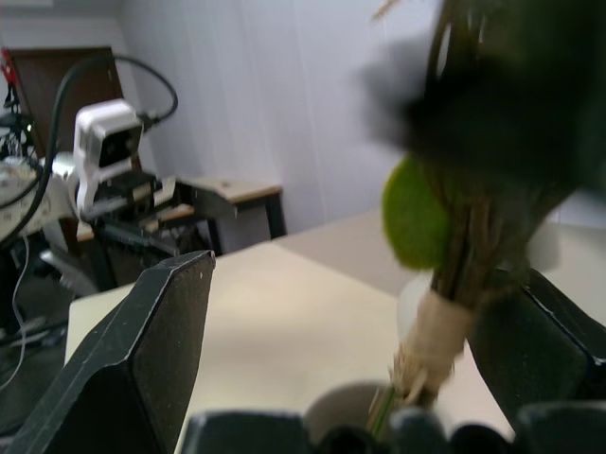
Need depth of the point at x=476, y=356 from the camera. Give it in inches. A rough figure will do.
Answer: 3 inches
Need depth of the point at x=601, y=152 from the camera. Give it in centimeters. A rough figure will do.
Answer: 6 centimeters
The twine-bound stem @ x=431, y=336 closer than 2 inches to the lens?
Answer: No
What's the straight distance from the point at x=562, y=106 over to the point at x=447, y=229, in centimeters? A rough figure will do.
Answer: 3 centimeters
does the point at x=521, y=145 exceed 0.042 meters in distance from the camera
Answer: Yes
